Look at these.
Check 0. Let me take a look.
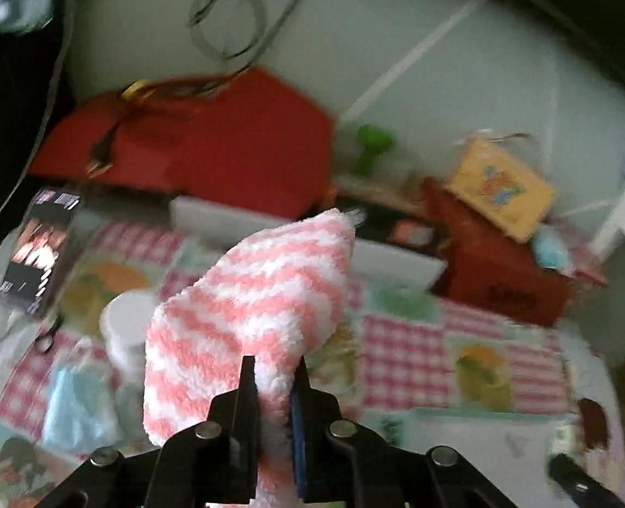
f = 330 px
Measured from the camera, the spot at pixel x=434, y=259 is 478mm away.
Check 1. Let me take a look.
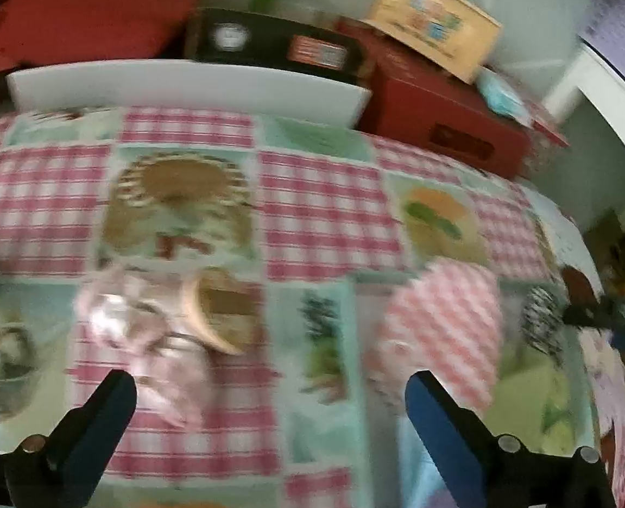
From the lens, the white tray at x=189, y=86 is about 294mm away.
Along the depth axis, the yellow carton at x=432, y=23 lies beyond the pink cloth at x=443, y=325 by 190mm.
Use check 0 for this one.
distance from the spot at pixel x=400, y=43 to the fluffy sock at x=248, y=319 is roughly 627mm
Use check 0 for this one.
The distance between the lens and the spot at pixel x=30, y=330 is 266mm.
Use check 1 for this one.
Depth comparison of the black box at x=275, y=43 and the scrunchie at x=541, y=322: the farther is the black box.
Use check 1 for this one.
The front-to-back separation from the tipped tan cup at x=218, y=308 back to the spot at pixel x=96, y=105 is 107mm.
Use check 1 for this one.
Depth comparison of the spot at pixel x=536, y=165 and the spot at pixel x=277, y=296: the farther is the spot at pixel x=536, y=165.
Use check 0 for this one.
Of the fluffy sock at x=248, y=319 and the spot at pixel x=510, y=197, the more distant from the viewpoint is the spot at pixel x=510, y=197.
